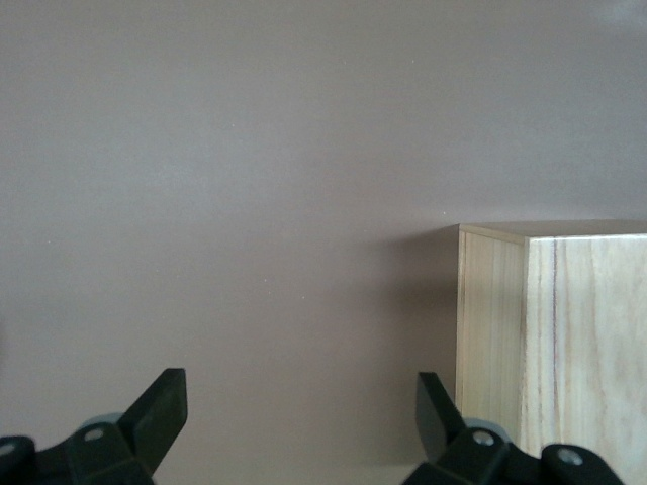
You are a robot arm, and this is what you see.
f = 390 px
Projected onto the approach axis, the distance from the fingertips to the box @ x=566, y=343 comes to 0.26 m.
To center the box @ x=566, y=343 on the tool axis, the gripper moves 0.27 m right and 0.07 m down.
